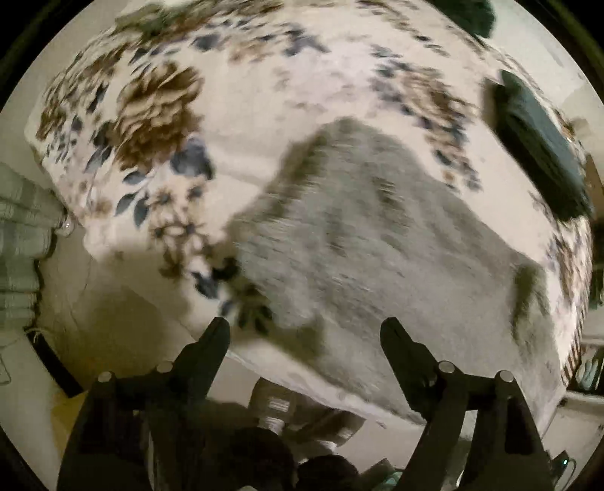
Estimate how far from the lens the spot at (488, 169) is.
245 mm
I'm checking: the spot at (288, 323) further than 85 mm from the camera? Reply YES or NO.
YES
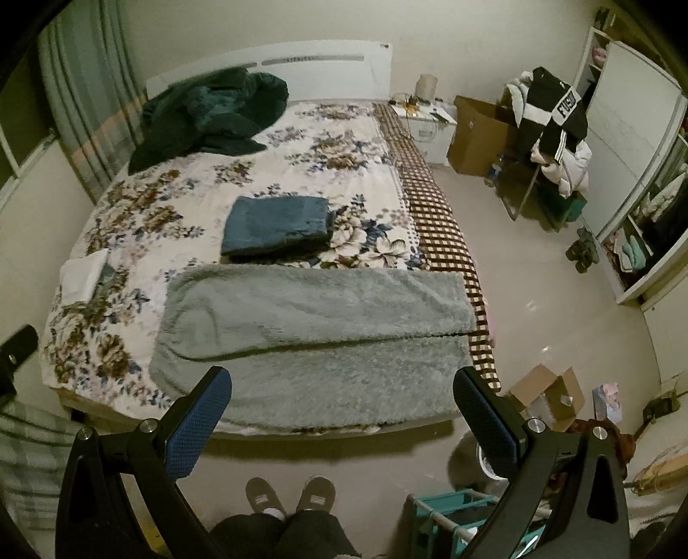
Estimate how far from the lens the spot at (420, 86) is.
1473 mm
I'm checking: the spot at (166, 297) further than 500 mm from the camera? Reply YES or NO.
YES
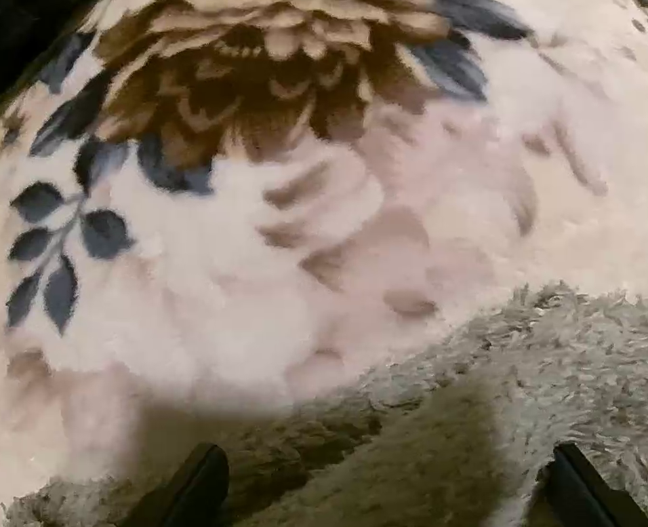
Estimate how far from the lens the spot at (594, 14) is.
215 mm
I'm checking: the spot at (401, 55) further than 500 mm from the camera? Reply YES or NO.
NO
